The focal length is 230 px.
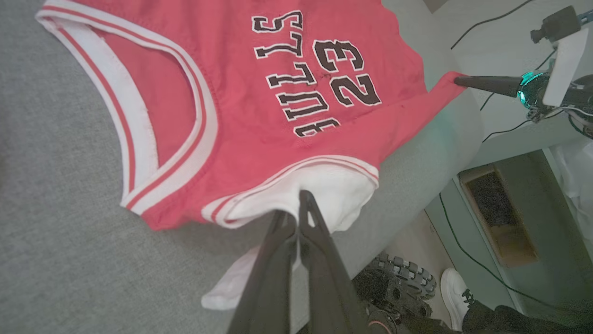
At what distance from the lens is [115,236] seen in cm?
13.8

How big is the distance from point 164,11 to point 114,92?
8.8cm

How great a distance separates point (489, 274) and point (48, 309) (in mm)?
1115

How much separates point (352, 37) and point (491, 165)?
0.691 metres

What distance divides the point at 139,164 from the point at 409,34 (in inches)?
19.22

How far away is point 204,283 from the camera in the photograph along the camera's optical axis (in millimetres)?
160

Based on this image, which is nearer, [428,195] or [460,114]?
[428,195]

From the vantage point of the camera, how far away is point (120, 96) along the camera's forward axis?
0.515ft

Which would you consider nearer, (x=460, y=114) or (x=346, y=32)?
(x=346, y=32)

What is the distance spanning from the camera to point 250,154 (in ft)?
0.639

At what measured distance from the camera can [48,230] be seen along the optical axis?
122 millimetres

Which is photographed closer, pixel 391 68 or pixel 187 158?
pixel 187 158

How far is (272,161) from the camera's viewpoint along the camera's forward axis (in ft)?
0.656

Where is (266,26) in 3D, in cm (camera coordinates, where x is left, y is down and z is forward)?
(3.1, -14.5, 24.1)

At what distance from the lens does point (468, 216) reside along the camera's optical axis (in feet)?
2.565

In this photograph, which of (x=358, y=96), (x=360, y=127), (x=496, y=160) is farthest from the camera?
(x=496, y=160)

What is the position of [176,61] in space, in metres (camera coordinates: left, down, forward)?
(0.095, -0.084, 0.184)

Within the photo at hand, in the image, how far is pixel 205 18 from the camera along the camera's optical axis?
20.9 cm

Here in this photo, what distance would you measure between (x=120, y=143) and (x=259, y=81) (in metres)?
0.125

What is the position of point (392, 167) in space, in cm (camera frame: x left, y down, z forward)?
(-12.7, 0.1, 30.4)

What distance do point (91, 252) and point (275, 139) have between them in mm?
151

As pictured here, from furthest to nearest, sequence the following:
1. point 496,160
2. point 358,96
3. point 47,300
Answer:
point 496,160 → point 358,96 → point 47,300

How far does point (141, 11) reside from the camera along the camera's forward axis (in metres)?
0.182
